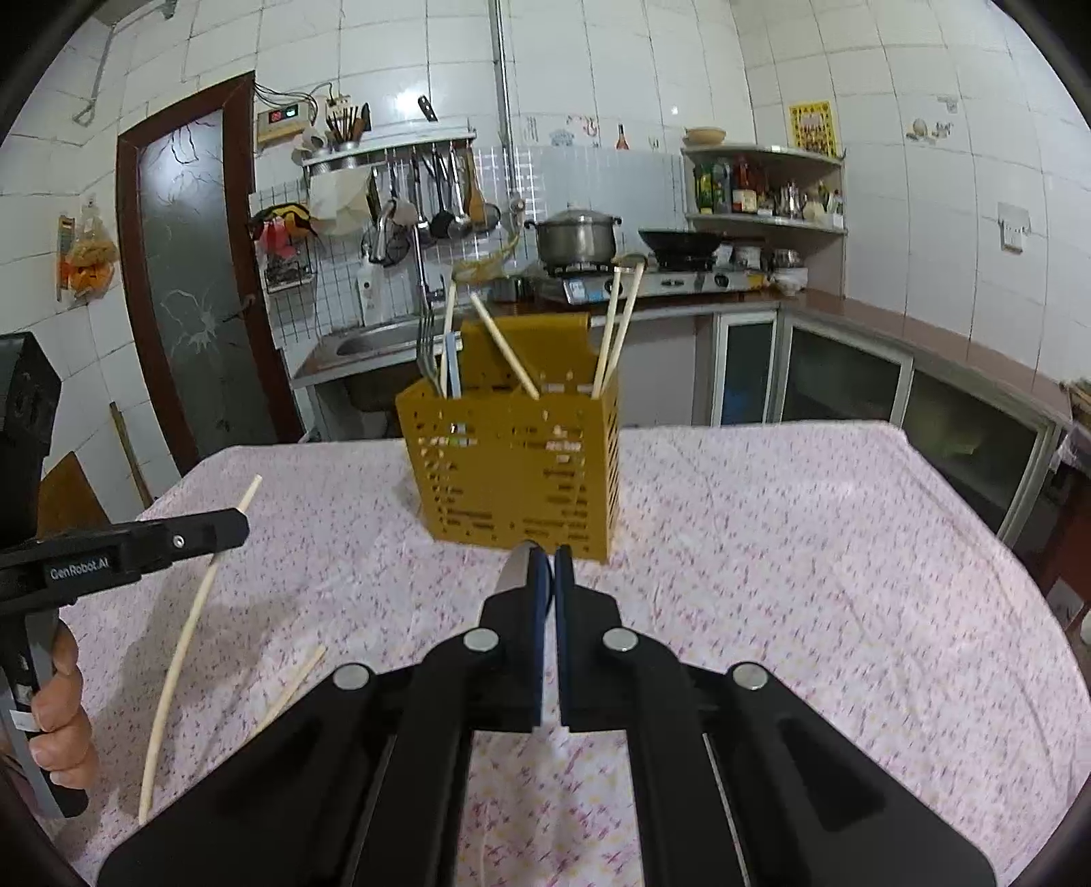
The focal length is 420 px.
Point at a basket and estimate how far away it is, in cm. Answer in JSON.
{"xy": [509, 466], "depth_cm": 28.7}
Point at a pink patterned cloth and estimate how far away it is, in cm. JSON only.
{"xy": [816, 553], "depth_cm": 27.0}
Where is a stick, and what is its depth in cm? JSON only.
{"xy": [213, 565], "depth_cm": 15.0}
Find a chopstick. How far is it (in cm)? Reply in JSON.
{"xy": [483, 312], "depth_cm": 31.4}
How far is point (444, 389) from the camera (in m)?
0.332
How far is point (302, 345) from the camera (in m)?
1.292
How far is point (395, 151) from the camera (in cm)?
106.1
